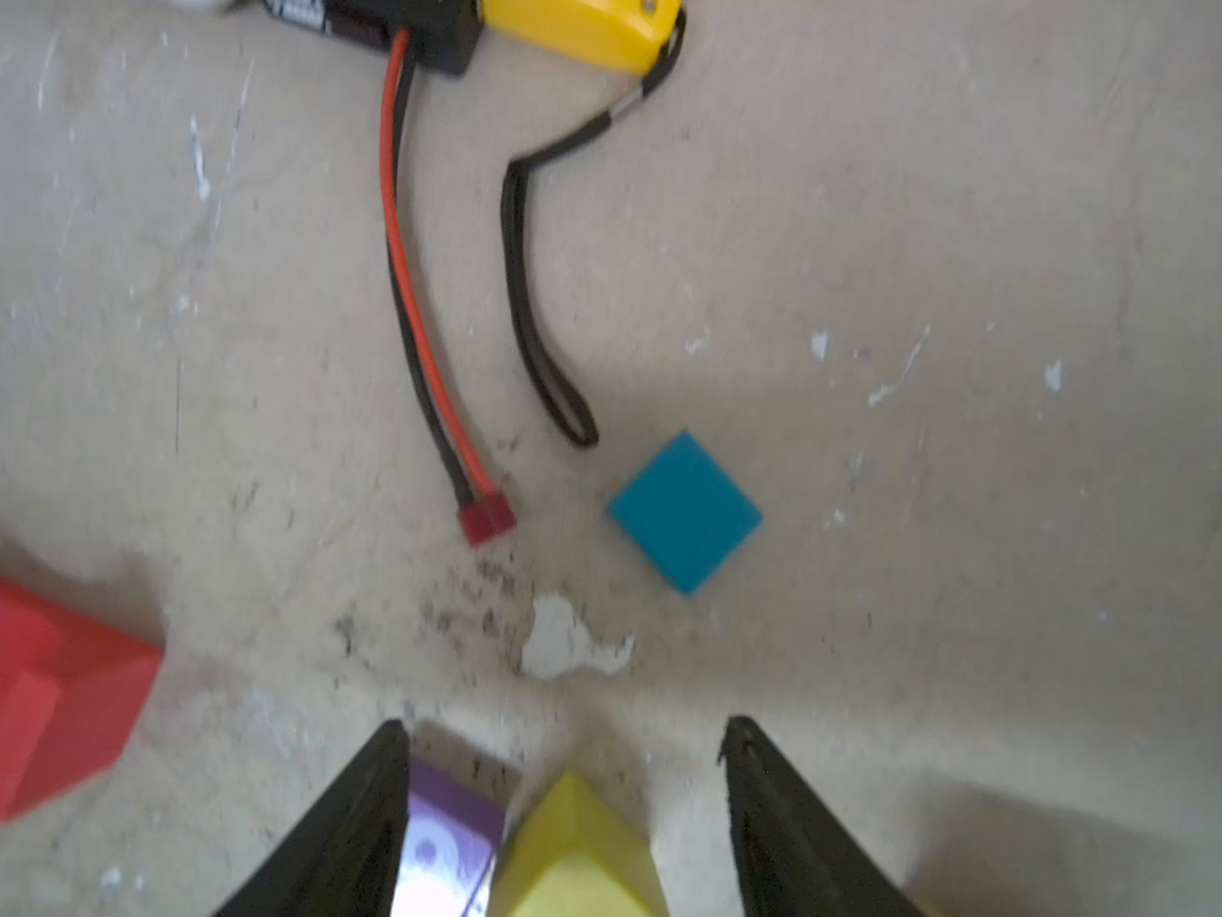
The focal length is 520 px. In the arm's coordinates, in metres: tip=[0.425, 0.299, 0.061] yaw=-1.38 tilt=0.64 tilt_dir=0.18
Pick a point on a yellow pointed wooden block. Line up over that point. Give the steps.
Yellow pointed wooden block: pixel (573, 858)
Where the gripper would land: (558, 685)
Offset right in the picture: about 0.003 m
Offset up in the picture: about -0.025 m
Picture right, in the arm's axes = (cos(yaw), sin(yaw)) = (cos(-1.38), sin(-1.38)) = (0.190, -0.982)
Picture up, in the arm's axes = (-sin(yaw), cos(yaw)) = (0.982, 0.190)
Move = offset right * picture right + offset up * picture up = 0.003 * (0.190, -0.982) + (-0.025) * (0.982, 0.190) = (-0.024, -0.008) m
Goal = tip + move = (0.425, 0.299) + (-0.024, -0.008) = (0.401, 0.291) m
Length of the move = sqrt((-0.024)^2 + (-0.008)^2) = 0.025 m
Lined up before the move (within 0.02 m)? 0.025 >= 0.02, so no
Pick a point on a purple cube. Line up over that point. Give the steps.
Purple cube: pixel (449, 841)
Where the gripper would land: (558, 685)
Offset right in the picture: about -0.025 m
Offset up in the picture: about -0.029 m
Picture right, in the arm's axes = (cos(yaw), sin(yaw)) = (cos(-1.38), sin(-1.38)) = (0.190, -0.982)
Picture up, in the arm's axes = (-sin(yaw), cos(yaw)) = (0.982, 0.190)
Move = offset right * picture right + offset up * picture up = -0.025 * (0.190, -0.982) + (-0.029) * (0.982, 0.190) = (-0.033, 0.019) m
Goal = tip + move = (0.425, 0.299) + (-0.033, 0.019) = (0.392, 0.318) m
Length of the move = sqrt((-0.033)^2 + 0.019^2) = 0.038 m
Lined up before the move (within 0.02 m)? 0.038 >= 0.02, so no
